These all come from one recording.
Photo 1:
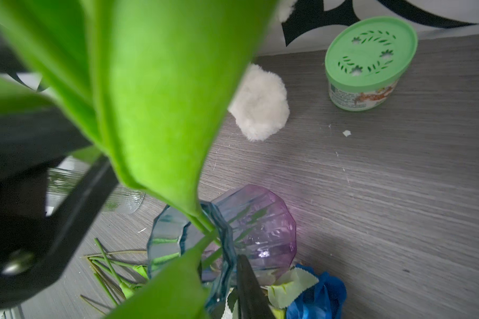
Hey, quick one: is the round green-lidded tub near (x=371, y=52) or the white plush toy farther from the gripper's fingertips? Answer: the round green-lidded tub
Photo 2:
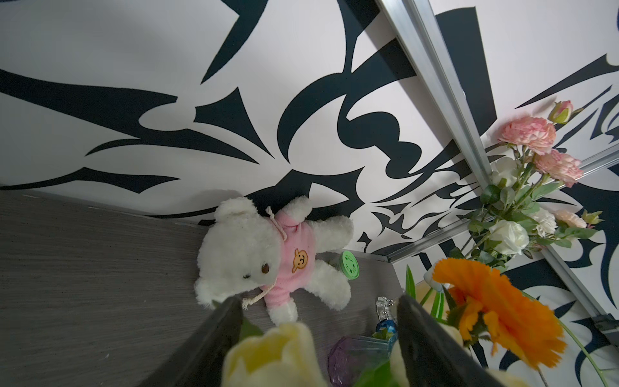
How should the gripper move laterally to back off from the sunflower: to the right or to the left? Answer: left
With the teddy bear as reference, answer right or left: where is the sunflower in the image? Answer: right
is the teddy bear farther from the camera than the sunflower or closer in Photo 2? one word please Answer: farther
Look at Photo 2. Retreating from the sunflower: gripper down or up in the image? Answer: up
